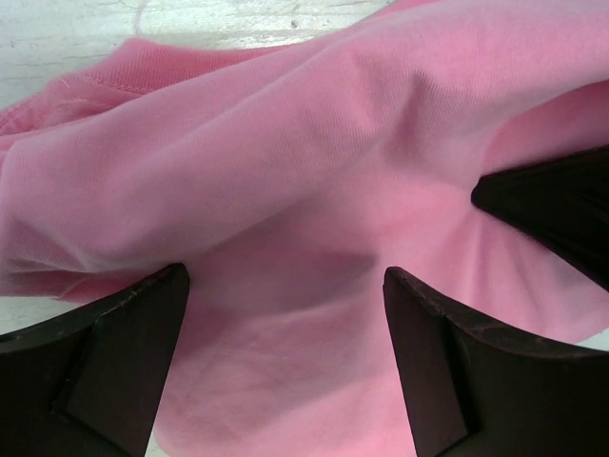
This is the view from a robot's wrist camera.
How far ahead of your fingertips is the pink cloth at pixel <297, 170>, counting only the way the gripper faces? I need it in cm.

~0.8 cm

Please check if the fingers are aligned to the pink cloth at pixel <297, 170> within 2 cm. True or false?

false

